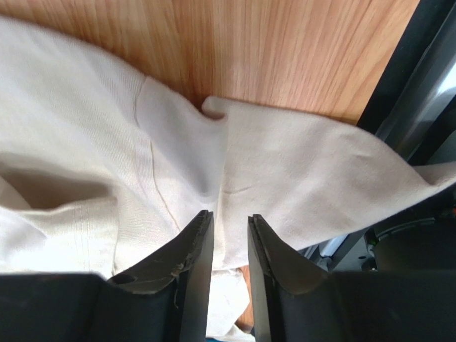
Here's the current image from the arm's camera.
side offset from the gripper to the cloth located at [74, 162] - 8.6 cm to the left.
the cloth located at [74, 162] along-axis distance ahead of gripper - 3.7 cm.
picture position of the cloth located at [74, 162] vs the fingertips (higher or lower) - Higher.
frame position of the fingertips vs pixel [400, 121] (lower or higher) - Lower.
